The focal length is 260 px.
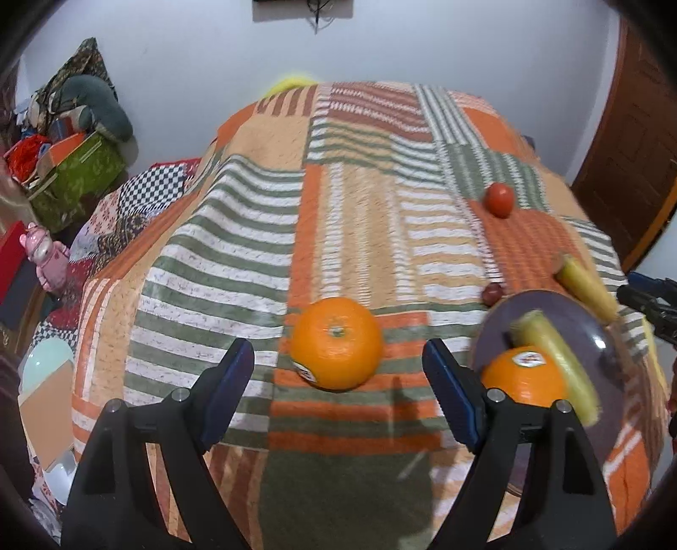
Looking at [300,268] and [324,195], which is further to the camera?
[324,195]

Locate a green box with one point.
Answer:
(80, 178)

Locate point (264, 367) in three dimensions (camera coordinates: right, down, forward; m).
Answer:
(-0.053, 0.068, 0.172)

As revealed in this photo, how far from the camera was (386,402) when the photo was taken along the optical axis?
0.539 feet

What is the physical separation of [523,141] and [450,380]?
65.7 centimetres

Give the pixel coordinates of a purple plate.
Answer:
(593, 330)

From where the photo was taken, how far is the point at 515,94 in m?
0.960

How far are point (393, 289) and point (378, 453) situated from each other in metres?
0.130

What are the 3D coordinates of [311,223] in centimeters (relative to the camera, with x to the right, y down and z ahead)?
(-2.9, -5.0, 26.1)

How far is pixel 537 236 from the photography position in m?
0.268

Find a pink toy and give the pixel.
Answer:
(44, 258)

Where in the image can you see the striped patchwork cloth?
(237, 270)

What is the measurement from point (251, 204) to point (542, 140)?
1.942m

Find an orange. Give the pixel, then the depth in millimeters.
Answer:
(336, 343), 153 millimeters

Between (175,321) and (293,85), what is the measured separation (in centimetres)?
114.9

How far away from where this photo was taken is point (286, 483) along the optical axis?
0.375ft

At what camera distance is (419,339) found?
0.187 metres

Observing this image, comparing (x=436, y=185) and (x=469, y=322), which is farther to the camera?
(x=436, y=185)

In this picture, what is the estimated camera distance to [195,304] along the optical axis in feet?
0.603

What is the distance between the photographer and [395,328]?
0.642ft

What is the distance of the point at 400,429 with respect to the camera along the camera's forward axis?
0.150m

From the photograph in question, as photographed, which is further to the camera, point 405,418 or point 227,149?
point 227,149
